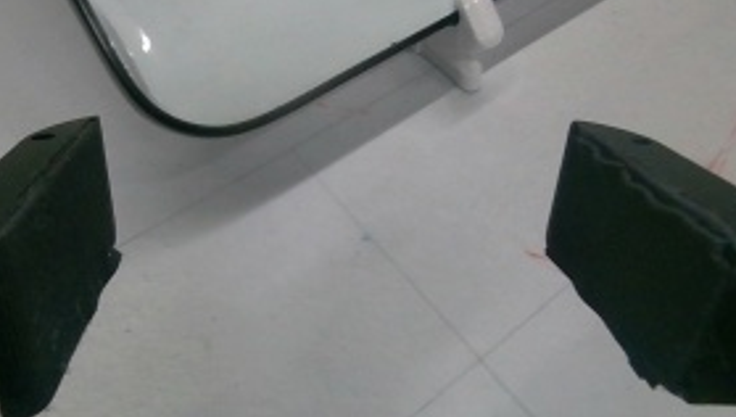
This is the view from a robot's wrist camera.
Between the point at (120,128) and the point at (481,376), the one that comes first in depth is the point at (481,376).
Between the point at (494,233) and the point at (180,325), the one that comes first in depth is the point at (180,325).
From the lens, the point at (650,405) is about 17.1 centimetres away.
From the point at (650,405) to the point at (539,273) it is 4.6 centimetres.
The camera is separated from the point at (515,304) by 18.1 centimetres.
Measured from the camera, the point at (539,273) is 18.8 centimetres away.
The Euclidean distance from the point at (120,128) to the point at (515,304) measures 14.6 centimetres.
